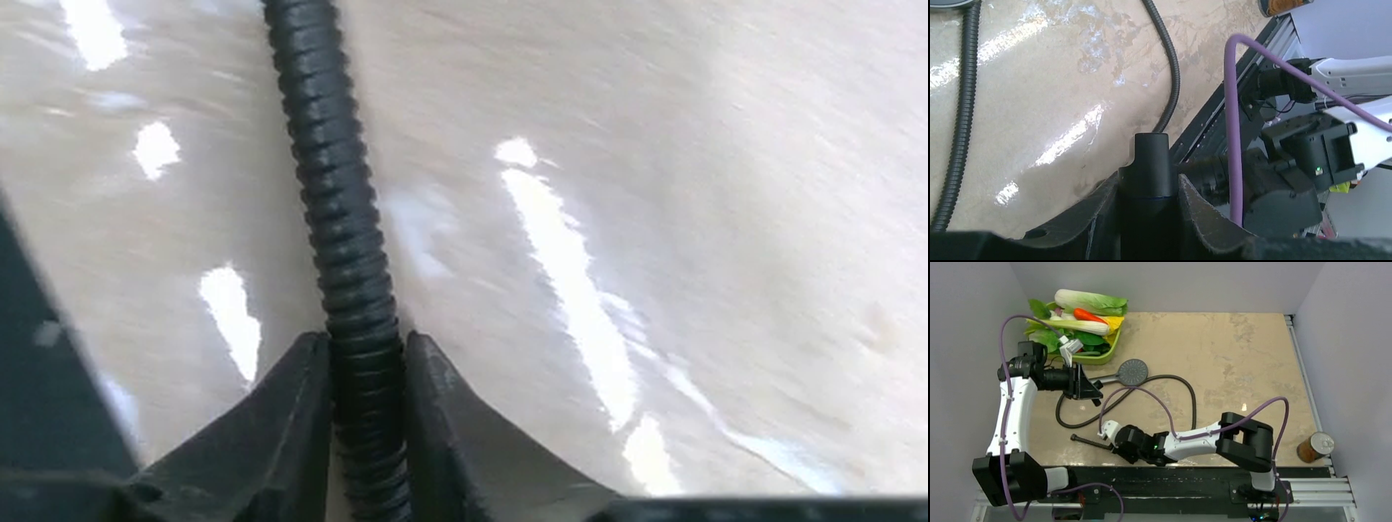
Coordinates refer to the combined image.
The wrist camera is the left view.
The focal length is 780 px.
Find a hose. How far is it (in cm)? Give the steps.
Location: (318, 108)
Edge pixels: (307, 223), (376, 209)
Span in the image = √((376 - 307)² + (223 - 209)²) = 70 px
Physical span ≈ 1.3 cm
Distance from the camera = focal length × physical span / span in the image = 780 × 1.3 / 70 = 14.5 cm
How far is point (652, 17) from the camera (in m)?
0.147
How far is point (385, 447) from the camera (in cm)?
14.4
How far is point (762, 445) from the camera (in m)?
0.154
